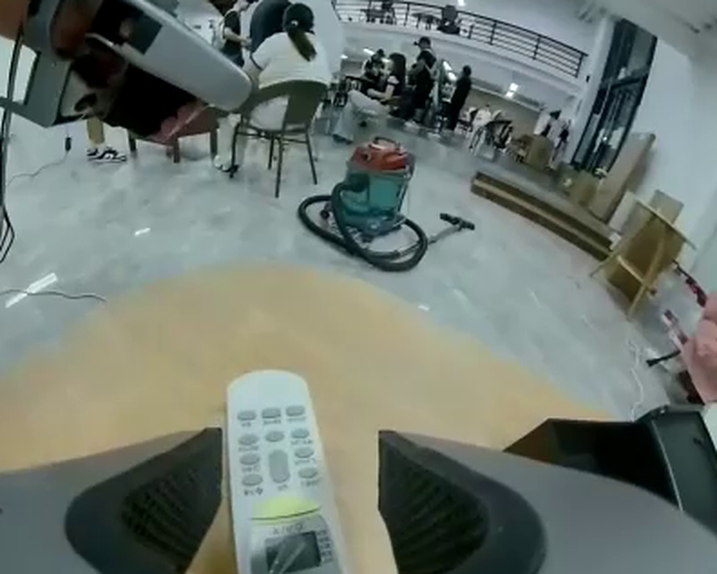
[INFO] farther of the point at (53, 390) and the point at (51, 229): the point at (51, 229)
[INFO] the point at (171, 248) distance from lens: 96.5 centimetres
[INFO] the point at (172, 176) depth (from camera): 154.3 centimetres
[INFO] the point at (308, 344) range from camera: 22.0 centimetres
[INFO] the point at (375, 375) z distance from camera: 21.5 centimetres
[INFO] the point at (397, 207) depth estimate: 143.3 centimetres
